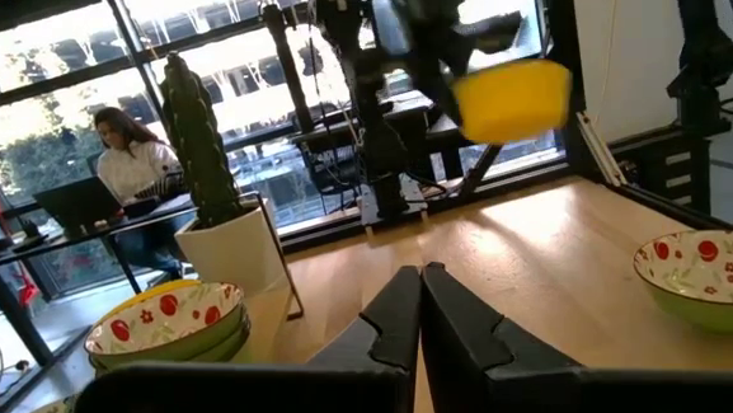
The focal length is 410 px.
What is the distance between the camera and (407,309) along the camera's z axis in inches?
2.97

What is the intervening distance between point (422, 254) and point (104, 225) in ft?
6.43

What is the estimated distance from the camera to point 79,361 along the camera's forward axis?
2.46 metres

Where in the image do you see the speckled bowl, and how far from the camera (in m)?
[717, 278], 0.365 m

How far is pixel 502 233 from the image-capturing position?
2.043ft

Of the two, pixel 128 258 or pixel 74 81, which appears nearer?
pixel 128 258

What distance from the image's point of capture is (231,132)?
333.0cm

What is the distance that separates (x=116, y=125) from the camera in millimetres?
2446

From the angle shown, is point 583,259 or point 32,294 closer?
point 583,259

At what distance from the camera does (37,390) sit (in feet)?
7.45

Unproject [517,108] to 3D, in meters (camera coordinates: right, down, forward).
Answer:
(0.149, -0.096, 0.400)

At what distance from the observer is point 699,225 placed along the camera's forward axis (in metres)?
0.49

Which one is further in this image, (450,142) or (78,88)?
(78,88)

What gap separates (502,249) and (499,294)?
0.374 ft

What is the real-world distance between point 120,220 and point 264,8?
4.510ft

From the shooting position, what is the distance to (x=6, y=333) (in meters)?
2.74

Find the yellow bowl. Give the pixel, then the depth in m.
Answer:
[511, 99], 0.400 m

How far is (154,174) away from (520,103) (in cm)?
237.1

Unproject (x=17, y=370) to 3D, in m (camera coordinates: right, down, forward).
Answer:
(-2.054, 0.966, 2.465)
